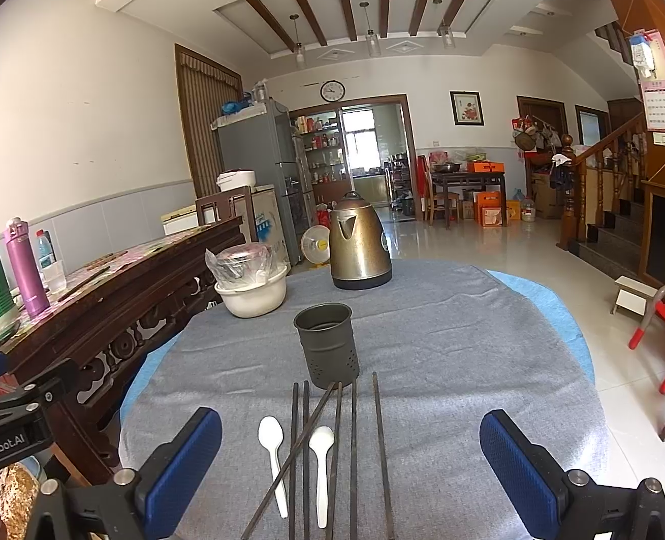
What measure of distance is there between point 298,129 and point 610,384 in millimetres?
4847

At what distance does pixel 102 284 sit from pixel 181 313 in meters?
0.283

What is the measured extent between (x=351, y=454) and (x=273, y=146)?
10.112 feet

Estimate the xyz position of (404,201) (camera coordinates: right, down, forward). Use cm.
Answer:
(114.3, -112.9, 488.9)

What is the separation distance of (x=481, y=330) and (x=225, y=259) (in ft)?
1.793

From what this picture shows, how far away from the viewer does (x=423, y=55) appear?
12.570 ft

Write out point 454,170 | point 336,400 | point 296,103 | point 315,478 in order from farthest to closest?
point 296,103
point 454,170
point 336,400
point 315,478

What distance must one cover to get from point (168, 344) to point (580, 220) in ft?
11.112

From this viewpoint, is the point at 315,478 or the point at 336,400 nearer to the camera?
the point at 315,478

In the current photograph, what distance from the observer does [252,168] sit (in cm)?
303.7

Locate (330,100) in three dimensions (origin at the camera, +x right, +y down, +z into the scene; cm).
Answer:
(-5.4, -262.7, 432.4)

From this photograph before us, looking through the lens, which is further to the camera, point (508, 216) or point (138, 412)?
point (508, 216)

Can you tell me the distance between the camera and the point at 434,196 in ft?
14.343

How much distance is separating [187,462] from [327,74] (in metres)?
5.116

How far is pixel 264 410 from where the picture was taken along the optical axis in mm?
391

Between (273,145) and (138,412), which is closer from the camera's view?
(138,412)

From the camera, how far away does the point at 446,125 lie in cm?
419.5

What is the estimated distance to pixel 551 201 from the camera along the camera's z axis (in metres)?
3.809

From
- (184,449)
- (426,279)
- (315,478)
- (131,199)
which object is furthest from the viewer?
(131,199)

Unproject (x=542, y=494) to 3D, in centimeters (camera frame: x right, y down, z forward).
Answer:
(5.7, 5.8, 5.3)

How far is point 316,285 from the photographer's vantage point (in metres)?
0.830

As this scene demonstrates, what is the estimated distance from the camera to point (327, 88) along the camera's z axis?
4244 mm

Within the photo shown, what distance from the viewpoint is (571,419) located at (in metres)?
0.252
